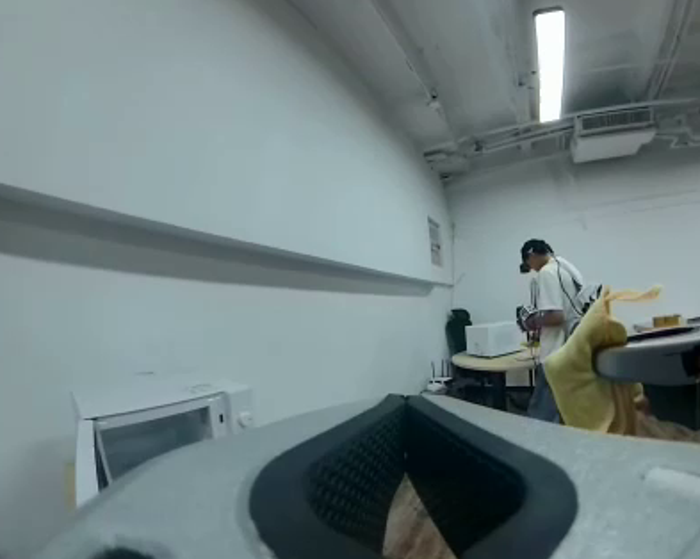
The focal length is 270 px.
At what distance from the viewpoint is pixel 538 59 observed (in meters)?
1.285

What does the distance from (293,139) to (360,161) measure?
680 mm

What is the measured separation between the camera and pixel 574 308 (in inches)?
45.64

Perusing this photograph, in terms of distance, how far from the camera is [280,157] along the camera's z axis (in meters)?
1.283

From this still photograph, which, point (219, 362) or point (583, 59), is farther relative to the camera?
point (583, 59)

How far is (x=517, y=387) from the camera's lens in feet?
9.009

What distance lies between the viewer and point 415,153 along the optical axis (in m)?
2.919

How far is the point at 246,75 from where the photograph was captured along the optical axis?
3.637 feet

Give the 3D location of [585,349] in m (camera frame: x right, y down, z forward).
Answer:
(0.176, 0.057, 0.155)

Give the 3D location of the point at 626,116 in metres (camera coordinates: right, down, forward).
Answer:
(2.875, -1.779, 1.653)

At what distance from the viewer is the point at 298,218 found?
1.359m

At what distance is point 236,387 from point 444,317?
2926 mm

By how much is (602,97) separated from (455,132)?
73.19 inches

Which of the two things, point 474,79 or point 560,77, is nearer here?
point 560,77

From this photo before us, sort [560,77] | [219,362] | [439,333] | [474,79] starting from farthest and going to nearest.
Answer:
1. [439,333]
2. [474,79]
3. [560,77]
4. [219,362]

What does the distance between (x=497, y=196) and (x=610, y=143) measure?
1629 mm

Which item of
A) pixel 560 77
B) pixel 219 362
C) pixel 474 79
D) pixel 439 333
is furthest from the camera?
pixel 439 333

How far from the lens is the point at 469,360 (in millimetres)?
2011

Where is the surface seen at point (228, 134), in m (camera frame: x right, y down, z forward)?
(-0.536, -0.606, 1.048)

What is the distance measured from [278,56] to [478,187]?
10.507 ft

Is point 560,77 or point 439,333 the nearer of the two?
point 560,77

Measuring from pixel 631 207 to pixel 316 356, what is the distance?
13.013 ft

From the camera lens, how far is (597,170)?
2.454 m
